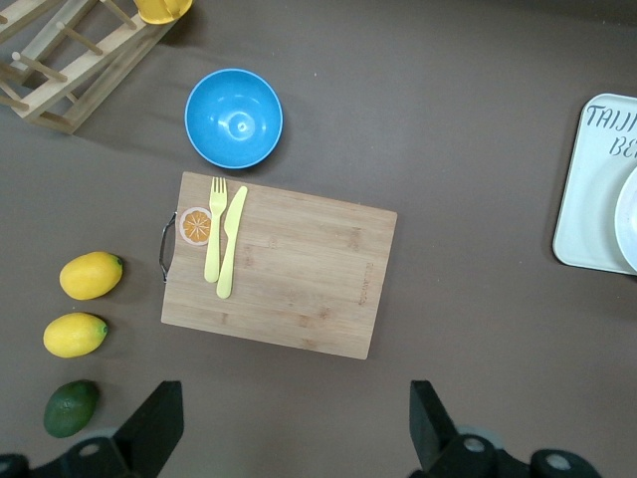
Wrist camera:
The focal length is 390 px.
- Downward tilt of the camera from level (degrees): 85
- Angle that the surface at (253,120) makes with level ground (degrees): 11
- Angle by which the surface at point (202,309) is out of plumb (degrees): 89
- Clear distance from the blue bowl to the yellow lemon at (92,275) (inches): 8
